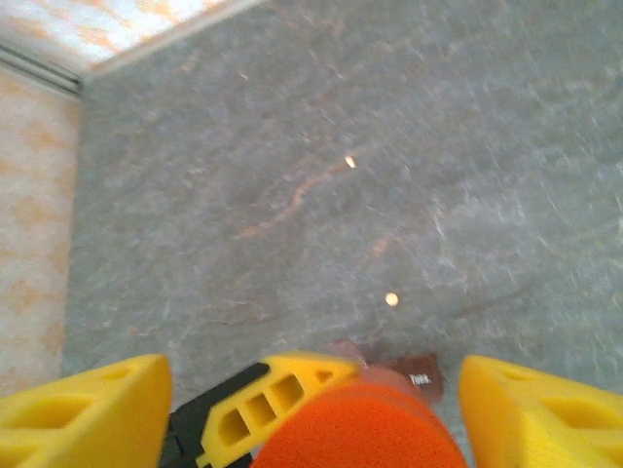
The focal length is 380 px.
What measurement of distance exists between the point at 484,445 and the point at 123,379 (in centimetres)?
7.7

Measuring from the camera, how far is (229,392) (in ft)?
0.462

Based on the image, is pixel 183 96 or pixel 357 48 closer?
pixel 357 48

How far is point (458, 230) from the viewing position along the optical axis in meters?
0.348

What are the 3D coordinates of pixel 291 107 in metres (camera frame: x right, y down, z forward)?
(-0.029, -0.148, 0.457)

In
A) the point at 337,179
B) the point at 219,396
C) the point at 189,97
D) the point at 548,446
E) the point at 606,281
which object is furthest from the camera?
the point at 189,97

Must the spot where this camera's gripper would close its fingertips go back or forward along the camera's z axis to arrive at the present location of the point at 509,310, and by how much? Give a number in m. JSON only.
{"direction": "forward", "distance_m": 0.226}

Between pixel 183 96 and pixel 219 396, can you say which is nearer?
pixel 219 396

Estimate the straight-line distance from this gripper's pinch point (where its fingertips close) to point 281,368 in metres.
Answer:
0.056

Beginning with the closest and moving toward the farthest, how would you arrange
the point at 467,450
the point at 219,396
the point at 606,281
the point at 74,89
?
1. the point at 219,396
2. the point at 606,281
3. the point at 467,450
4. the point at 74,89

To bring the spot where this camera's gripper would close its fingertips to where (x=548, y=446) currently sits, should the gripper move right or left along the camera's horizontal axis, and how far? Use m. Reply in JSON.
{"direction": "right", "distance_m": 0.037}

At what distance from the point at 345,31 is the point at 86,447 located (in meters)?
0.463

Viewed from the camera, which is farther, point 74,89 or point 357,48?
point 74,89

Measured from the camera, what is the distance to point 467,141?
35.4 centimetres

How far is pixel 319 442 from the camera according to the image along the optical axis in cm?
7.4

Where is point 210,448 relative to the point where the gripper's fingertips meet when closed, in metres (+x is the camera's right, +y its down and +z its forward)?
(-0.037, 0.041, 0.039)

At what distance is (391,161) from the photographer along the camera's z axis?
1.270ft

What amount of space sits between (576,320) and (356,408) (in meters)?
0.298

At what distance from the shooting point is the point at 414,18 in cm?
39.7

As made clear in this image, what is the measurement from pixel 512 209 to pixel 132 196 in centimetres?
51.4

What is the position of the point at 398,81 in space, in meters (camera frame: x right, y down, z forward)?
(0.087, -0.156, 0.395)

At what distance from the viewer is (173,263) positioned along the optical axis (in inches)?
20.26

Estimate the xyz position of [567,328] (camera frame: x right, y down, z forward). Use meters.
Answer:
(0.199, 0.077, 0.299)

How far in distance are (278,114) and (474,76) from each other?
0.222 meters

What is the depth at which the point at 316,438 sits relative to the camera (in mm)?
74

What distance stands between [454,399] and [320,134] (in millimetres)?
299

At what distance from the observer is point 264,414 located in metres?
0.142
